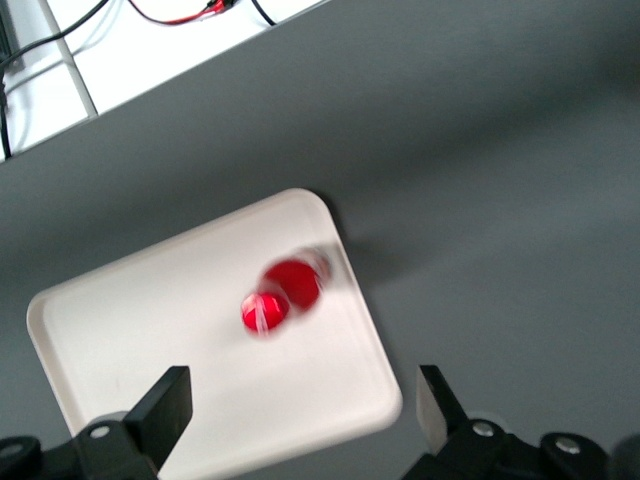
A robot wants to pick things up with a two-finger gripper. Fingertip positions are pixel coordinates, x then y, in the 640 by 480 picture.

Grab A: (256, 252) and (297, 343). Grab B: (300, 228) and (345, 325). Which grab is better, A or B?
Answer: A

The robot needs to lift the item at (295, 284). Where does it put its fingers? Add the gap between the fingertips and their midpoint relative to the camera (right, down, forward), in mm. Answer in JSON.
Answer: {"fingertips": [[272, 247], [283, 349]], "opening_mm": 83, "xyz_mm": [-37, 47, 309]}

